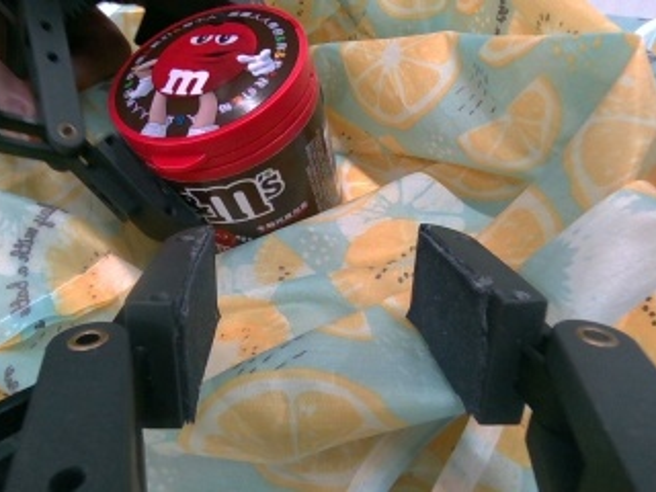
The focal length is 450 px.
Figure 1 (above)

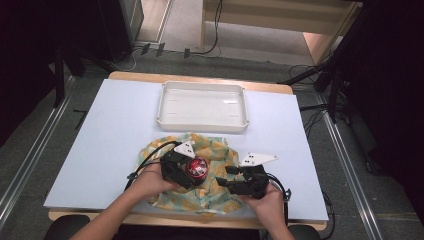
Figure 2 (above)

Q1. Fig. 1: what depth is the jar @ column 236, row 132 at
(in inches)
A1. 4.7

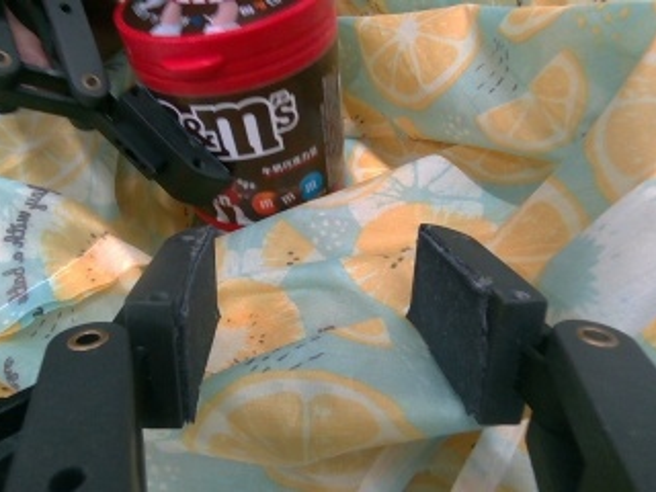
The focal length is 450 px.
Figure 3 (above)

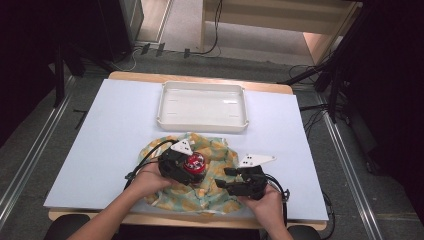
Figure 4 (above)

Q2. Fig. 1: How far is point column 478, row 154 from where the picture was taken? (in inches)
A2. 5.8

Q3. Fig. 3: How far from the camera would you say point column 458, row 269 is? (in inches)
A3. 3.3

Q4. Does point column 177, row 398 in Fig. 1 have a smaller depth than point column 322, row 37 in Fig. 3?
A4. Yes

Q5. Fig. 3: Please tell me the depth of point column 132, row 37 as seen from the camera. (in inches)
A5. 4.9

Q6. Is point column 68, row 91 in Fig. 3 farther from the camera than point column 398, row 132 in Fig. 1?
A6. No

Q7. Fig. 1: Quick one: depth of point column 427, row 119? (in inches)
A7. 6.0

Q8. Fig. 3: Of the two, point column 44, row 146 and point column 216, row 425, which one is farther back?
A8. point column 44, row 146

